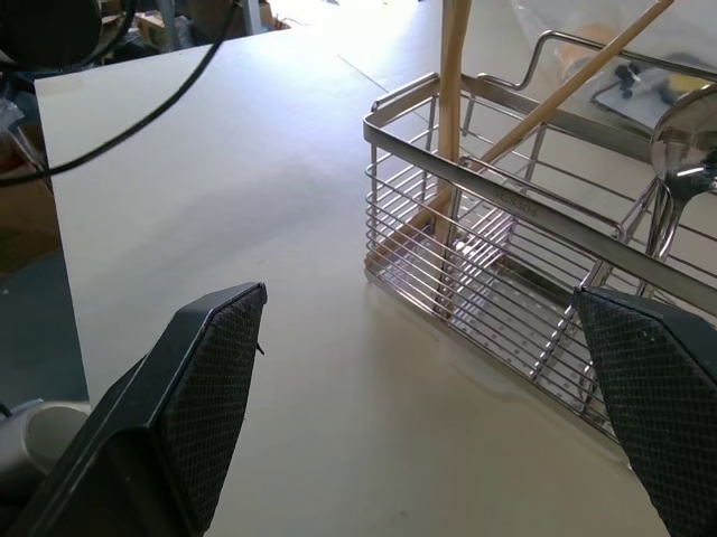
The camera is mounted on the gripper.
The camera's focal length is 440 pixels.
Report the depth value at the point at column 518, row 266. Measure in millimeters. 349 millimetres
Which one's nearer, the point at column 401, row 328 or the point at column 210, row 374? the point at column 210, row 374
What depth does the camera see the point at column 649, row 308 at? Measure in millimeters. 79 millimetres
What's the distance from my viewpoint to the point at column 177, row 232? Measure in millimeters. 382 millimetres
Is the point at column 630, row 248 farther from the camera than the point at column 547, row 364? no
